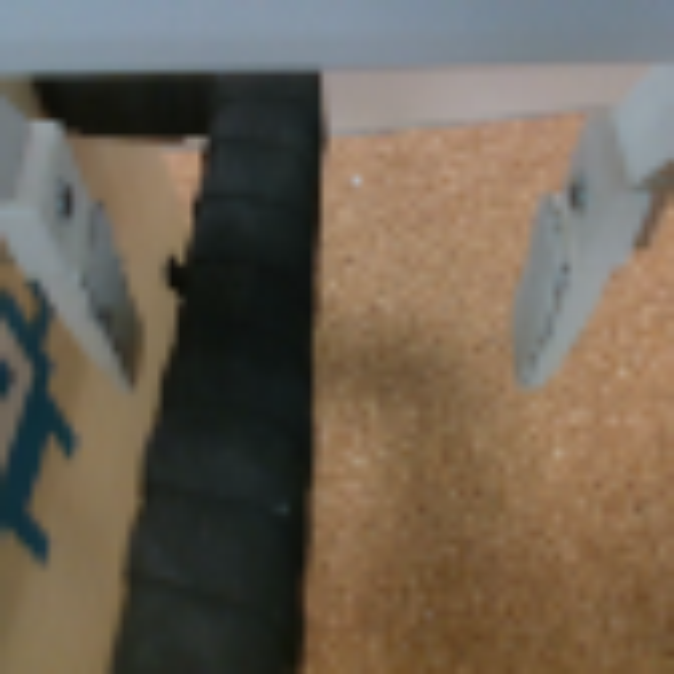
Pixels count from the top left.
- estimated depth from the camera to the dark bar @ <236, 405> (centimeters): 15.0
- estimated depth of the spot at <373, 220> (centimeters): 40.7
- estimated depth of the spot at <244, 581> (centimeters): 13.1
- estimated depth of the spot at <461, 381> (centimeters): 34.4
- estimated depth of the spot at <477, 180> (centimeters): 41.7
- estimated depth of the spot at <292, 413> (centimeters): 15.3
